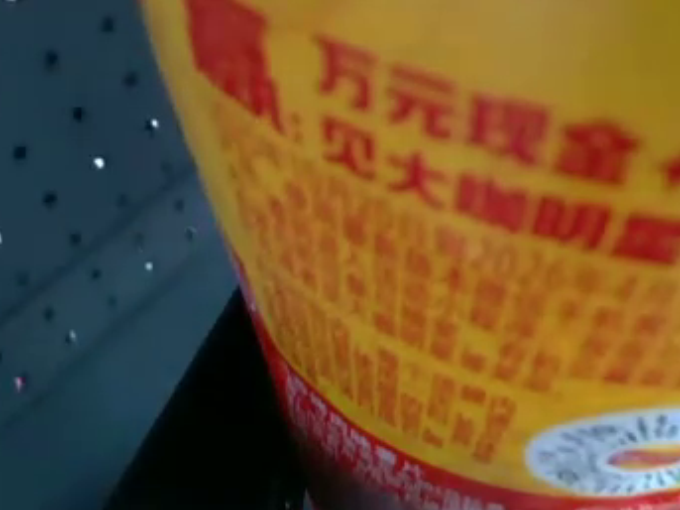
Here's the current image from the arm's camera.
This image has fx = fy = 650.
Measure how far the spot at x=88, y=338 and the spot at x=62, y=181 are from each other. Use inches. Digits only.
3.2
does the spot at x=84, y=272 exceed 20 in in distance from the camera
No
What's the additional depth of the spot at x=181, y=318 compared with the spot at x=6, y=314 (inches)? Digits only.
2.1
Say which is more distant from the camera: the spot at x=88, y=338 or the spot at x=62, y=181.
spot at x=88, y=338
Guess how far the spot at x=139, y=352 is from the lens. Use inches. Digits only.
12.2
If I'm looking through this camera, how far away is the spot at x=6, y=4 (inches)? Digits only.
8.2
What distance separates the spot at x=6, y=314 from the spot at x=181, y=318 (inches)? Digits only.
3.0
